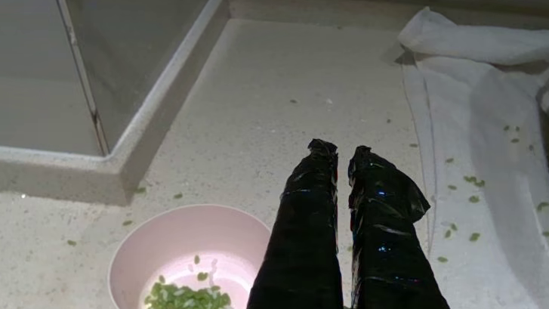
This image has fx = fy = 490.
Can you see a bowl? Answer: Yes.
